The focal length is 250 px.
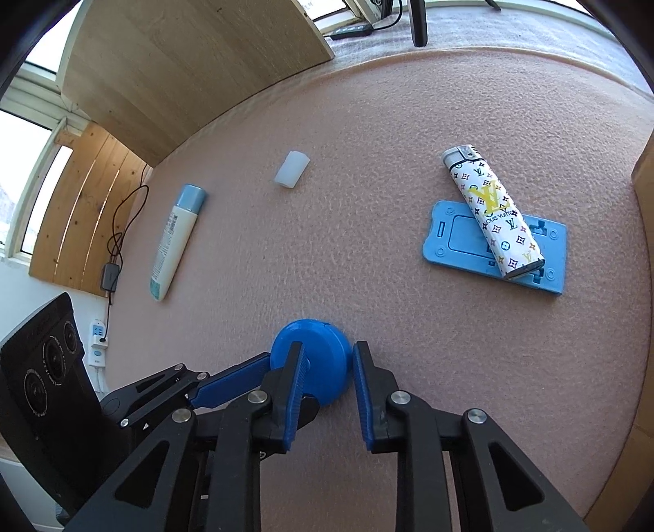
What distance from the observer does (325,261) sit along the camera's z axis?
157mm

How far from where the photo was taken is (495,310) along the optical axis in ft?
0.335

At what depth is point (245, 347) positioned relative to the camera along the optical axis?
178 mm

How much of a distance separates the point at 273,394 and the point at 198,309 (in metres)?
0.177

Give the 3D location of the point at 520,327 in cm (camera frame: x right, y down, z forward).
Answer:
(9.1, 2.1, 9.3)

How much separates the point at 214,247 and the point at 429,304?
0.199 m

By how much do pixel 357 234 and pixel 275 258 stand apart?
64 millimetres

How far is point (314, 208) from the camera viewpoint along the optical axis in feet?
0.563

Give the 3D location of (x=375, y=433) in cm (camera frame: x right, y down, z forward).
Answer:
(1.4, 4.4, 6.5)

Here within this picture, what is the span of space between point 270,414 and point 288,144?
218 mm

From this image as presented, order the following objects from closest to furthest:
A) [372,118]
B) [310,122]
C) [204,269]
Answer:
[372,118] < [310,122] < [204,269]

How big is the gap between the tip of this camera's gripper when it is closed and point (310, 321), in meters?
0.020

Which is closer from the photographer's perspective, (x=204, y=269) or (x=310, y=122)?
(x=310, y=122)

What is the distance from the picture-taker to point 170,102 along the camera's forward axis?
0.298 m

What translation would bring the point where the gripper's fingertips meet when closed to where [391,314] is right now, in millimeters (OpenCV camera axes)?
(32, -21, 0)

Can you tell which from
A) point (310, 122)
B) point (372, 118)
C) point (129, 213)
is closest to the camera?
point (372, 118)

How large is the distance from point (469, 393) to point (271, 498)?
162 millimetres

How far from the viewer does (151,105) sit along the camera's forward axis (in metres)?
0.300

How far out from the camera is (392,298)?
13.0 centimetres

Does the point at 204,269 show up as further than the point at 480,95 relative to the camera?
Yes

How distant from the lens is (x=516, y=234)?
8.6cm

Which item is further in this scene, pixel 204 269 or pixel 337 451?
pixel 204 269

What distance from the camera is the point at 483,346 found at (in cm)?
10.1

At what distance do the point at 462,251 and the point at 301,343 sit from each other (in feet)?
0.298

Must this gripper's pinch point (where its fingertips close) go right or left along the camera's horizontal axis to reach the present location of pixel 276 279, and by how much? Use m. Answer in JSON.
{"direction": "left", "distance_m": 0.038}

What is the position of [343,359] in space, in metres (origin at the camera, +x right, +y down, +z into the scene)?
(0.007, 0.037, 0.121)

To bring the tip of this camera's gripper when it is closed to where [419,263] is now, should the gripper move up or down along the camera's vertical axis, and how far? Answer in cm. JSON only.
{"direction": "up", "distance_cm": 4.8}
